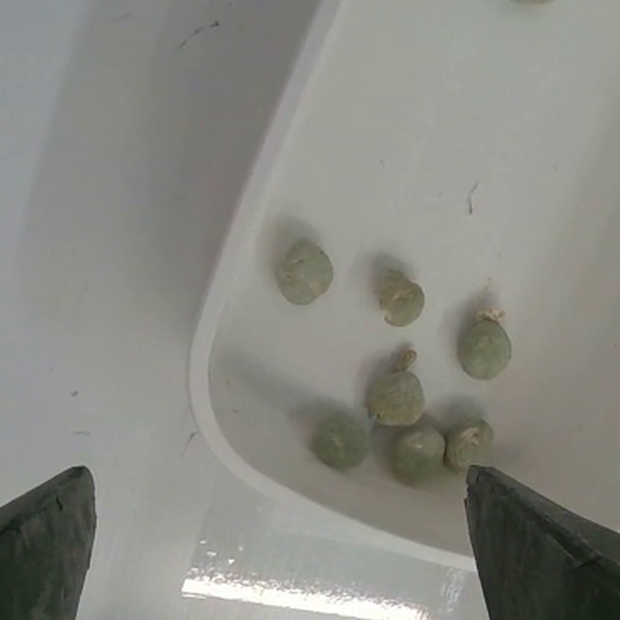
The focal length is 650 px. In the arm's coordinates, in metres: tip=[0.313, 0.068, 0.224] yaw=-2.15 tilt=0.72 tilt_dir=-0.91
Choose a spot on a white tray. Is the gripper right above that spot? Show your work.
White tray: pixel (589, 167)
Where the gripper would land: (195, 384)
Error right in the picture ≈ 0.252 m
Error up in the picture ≈ 0.108 m
Picture right, in the arm's axes = (cos(yaw), sin(yaw)) = (cos(-2.15), sin(-2.15)) = (-0.547, -0.837)
Picture up, in the arm's axes = (-sin(yaw), cos(yaw)) = (0.837, -0.547)
Move = error right × picture right + error up × picture up = 0.252 × (-0.547, -0.837) + 0.108 × (0.837, -0.547) = (-0.047, -0.270) m
Target = tip + move = (0.313, 0.068) + (-0.047, -0.270) = (0.266, -0.202) m
Distance to move = √((-0.047)² + (-0.270)²) = 0.274 m
Lined up (within 0.02 m)? 0.274 ≥ 0.02, so no
